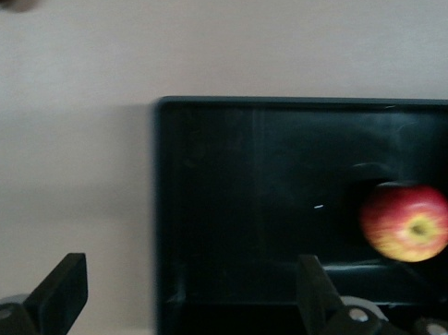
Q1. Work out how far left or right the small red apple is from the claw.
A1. 18.0cm right.

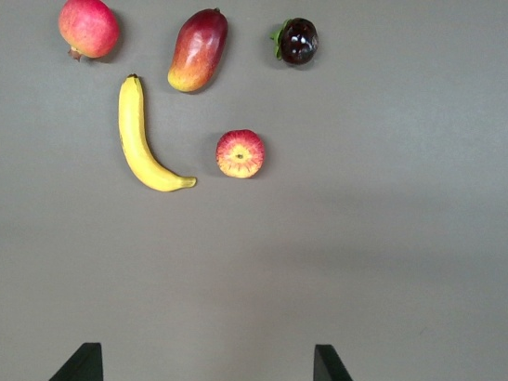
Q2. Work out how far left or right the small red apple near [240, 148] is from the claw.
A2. 2.5cm right.

